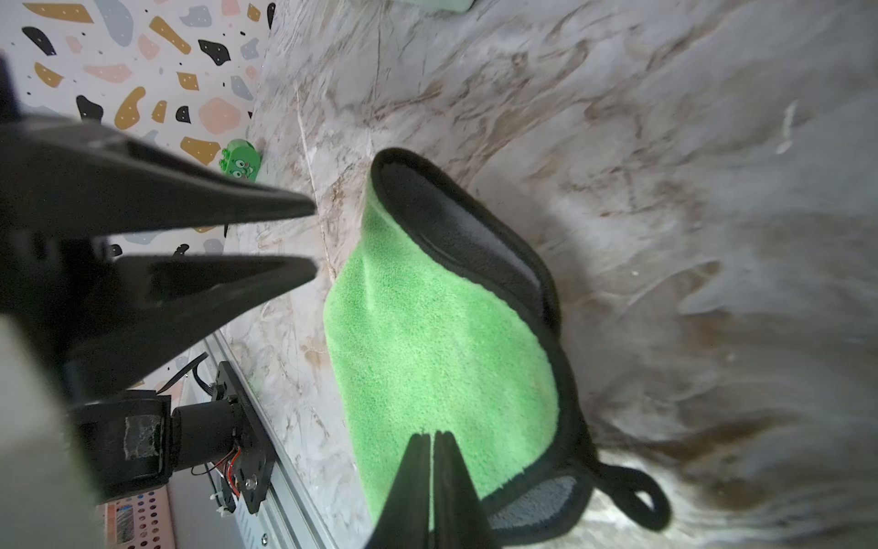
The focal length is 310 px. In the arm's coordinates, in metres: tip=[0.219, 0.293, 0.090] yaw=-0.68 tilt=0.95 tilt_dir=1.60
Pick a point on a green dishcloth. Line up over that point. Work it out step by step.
Green dishcloth: at (440, 363)
Spot straight below the gripper: (512, 418)
Error right in the picture ≈ -0.040 m
Error up in the picture ≈ 0.019 m
Picture right, in the arm's axes = (cos(yaw), sin(yaw)) = (cos(-0.68), sin(-0.68)) = (0.778, -0.629)
Picture up, in the arm's axes = (-sin(yaw), cos(yaw)) = (0.629, 0.778)
Move = error right × picture right + error up × picture up = -0.040 × (0.778, -0.629) + 0.019 × (0.629, 0.778) = (-0.019, 0.040) m
Goal = tip + move = (0.219, 0.293) + (-0.019, 0.040) = (0.200, 0.333) m
Length of the move = √((-0.019)² + 0.040²) = 0.044 m
Lined up before the move (within 0.02 m)? 0.044 ≥ 0.02, so no
